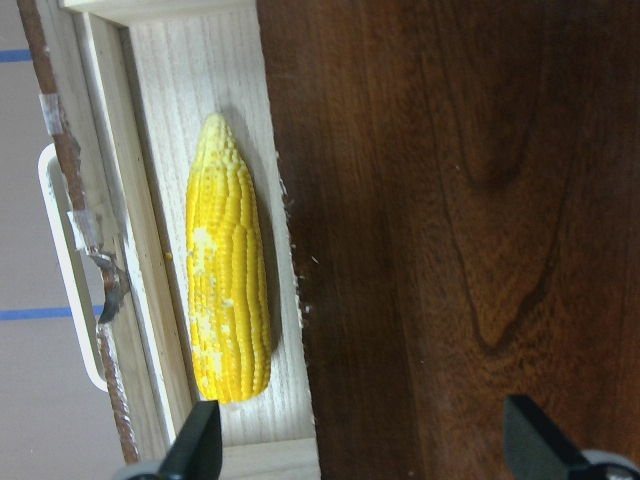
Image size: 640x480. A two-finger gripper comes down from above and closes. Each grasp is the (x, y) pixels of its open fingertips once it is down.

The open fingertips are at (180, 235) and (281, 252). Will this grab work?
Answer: Yes

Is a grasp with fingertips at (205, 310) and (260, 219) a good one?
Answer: No

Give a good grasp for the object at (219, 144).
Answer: [[179, 256], [283, 257]]

